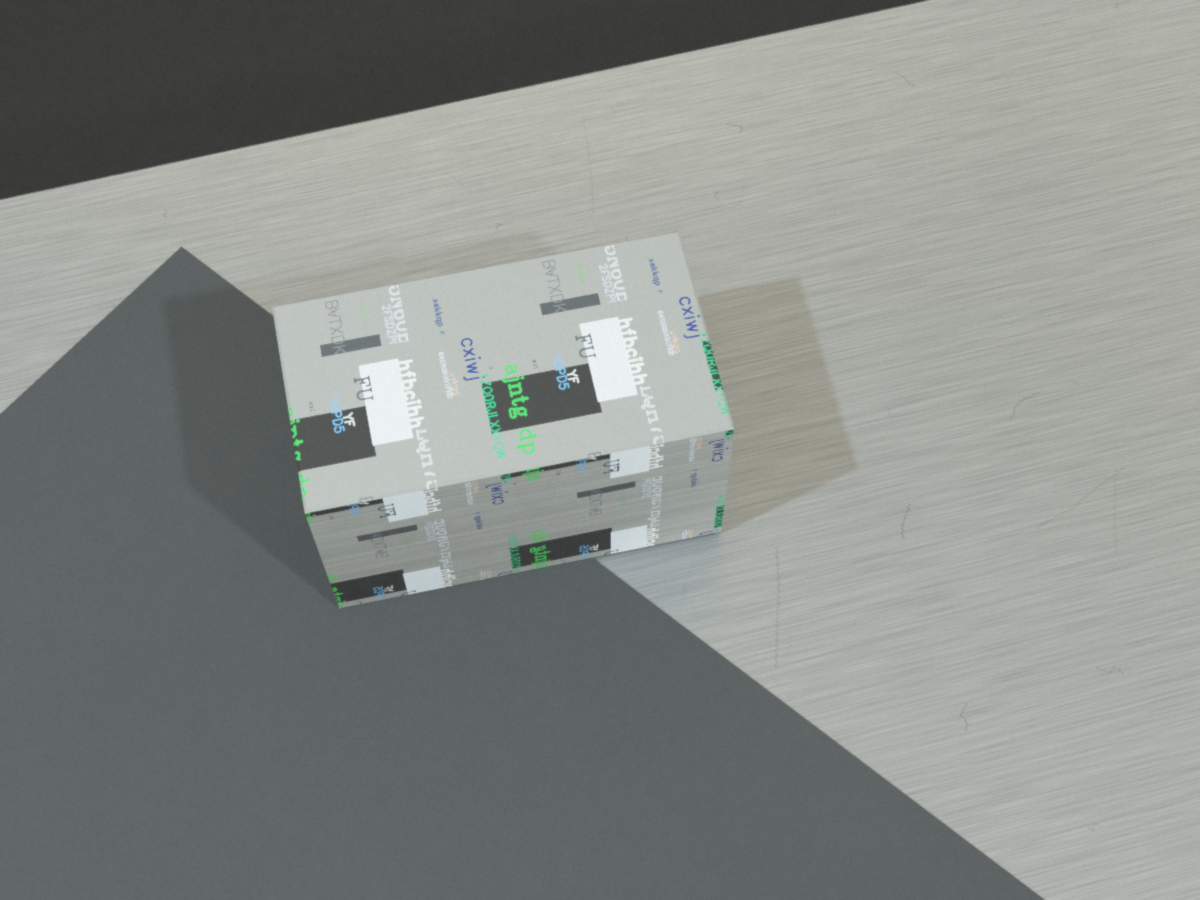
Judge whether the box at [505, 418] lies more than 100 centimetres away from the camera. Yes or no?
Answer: no
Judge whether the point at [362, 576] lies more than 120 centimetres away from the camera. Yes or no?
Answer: no
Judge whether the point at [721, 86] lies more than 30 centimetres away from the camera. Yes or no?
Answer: yes
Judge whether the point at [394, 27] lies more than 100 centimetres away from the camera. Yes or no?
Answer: yes
